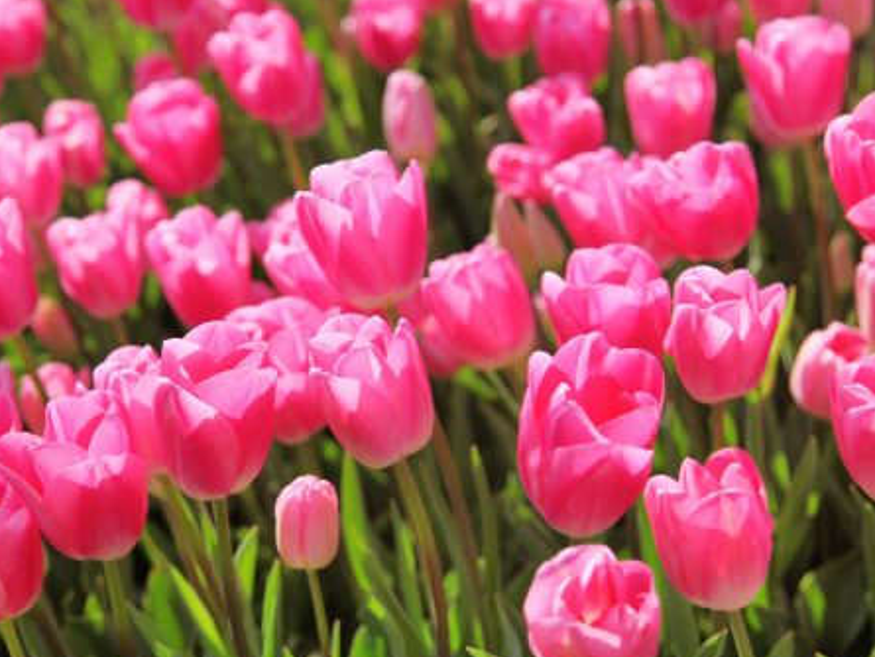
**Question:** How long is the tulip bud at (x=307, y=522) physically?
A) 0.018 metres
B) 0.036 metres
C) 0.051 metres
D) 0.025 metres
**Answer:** B) 0.036 metres

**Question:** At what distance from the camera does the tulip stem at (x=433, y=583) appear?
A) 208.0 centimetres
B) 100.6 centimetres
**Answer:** B) 100.6 centimetres

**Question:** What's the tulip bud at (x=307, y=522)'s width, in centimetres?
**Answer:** 2.3 centimetres.

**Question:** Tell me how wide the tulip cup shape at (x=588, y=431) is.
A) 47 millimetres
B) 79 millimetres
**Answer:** A) 47 millimetres

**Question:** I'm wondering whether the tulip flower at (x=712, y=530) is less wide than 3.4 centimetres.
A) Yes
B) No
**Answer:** B) No

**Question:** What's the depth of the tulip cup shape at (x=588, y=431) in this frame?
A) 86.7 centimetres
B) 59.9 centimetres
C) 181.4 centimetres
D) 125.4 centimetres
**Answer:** A) 86.7 centimetres

